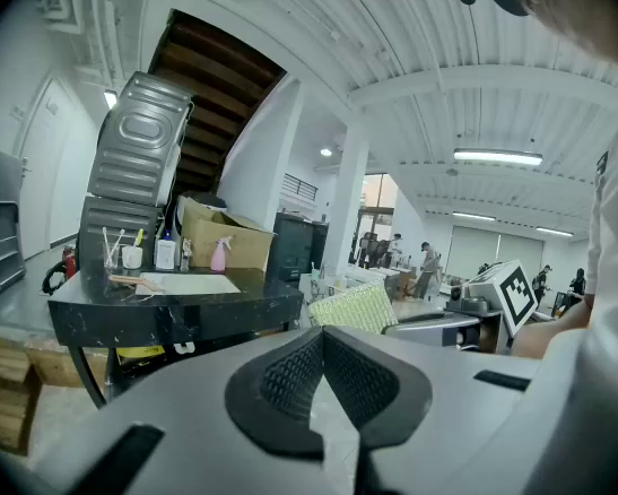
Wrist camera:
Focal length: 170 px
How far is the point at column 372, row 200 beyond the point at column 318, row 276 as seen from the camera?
8.8 feet
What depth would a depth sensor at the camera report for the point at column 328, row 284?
4.6 feet
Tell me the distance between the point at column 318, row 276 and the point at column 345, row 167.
4.5 feet
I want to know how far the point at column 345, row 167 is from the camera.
6.5 feet
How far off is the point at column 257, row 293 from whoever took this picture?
2.5 feet
